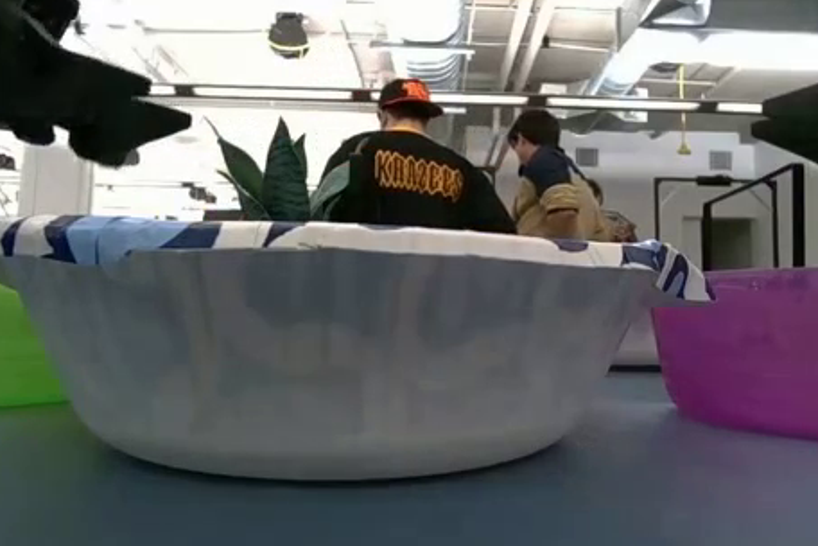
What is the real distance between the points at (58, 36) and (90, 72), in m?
0.102
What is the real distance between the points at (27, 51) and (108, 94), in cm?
5.0
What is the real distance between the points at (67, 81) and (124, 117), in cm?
7.9
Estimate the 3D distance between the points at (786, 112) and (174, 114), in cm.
43.6
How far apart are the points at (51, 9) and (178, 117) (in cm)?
10.7
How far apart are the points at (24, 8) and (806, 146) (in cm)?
56.0
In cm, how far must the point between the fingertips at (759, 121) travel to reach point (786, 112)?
2.8
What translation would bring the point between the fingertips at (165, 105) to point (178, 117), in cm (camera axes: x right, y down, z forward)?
-0.5, 0.2, 3.0
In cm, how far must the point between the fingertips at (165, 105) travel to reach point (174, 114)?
3.1
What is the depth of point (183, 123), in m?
0.428
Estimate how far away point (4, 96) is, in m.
0.336
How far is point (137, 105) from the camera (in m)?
0.432
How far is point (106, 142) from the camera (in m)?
0.431
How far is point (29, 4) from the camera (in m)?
0.389
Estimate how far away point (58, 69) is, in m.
0.355
